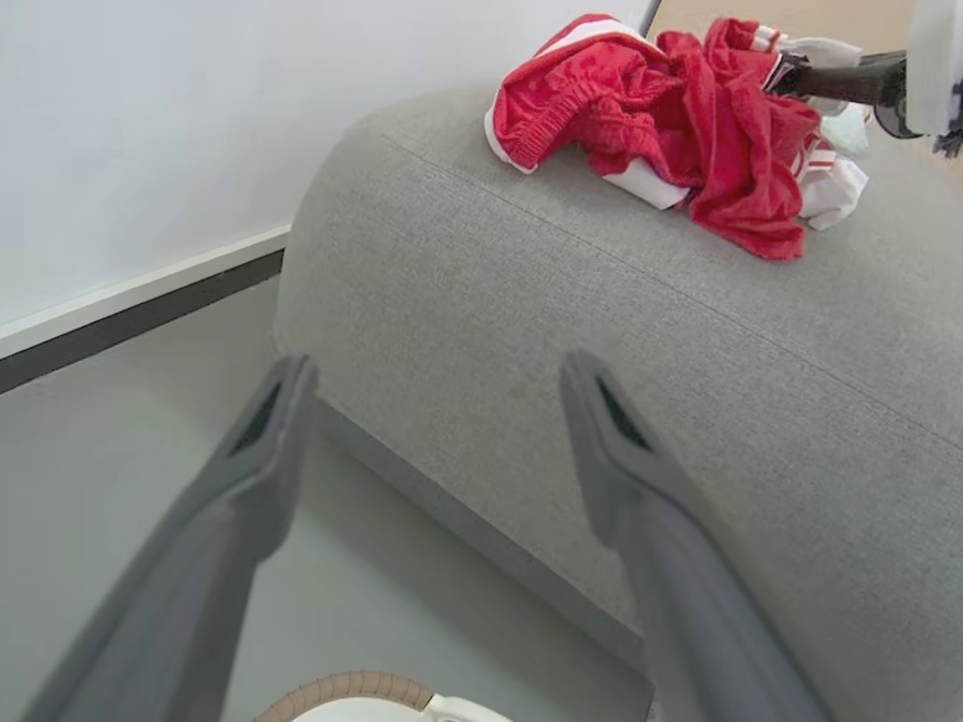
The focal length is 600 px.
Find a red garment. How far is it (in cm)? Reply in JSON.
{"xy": [667, 103], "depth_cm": 38.5}
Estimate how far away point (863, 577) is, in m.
0.32
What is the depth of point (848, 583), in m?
0.32
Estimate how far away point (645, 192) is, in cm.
38.0
